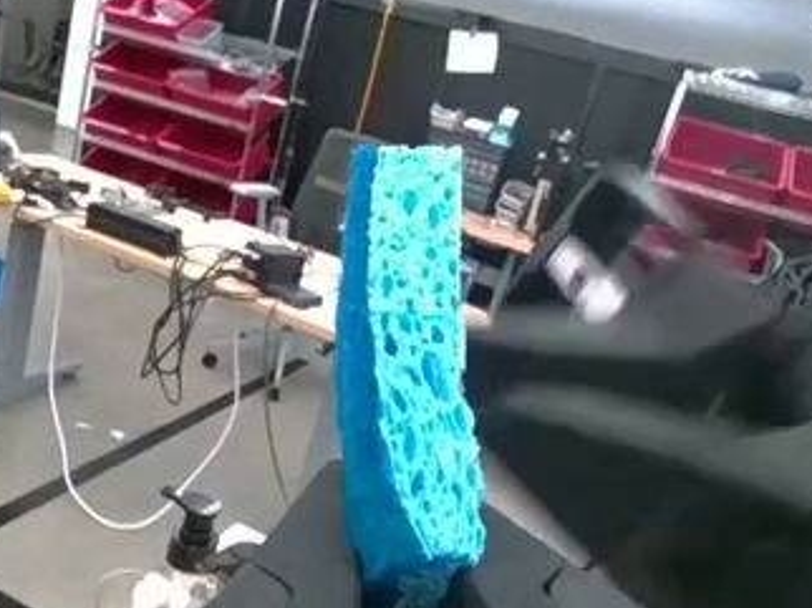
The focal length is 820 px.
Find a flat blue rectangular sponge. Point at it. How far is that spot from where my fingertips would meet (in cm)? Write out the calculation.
Where the fingertips would meet: pixel (387, 506), depth ≈ 11.0 cm
Flat blue rectangular sponge: pixel (402, 356), depth ≈ 8.5 cm
Ahead = object depth − fingertip depth = 8.5 − 11.0 = -2.5 cm
Right of the fingertips ≈ -0.1 cm
Down from the fingertips ≈ -2.0 cm
Distance = √(ahead² + right² + down²) = √((-2.5)² + (-0.1)² + (-2.0)²) = 3.2 cm
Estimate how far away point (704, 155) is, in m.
4.249
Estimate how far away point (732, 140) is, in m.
4.202
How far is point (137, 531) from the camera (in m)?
2.347
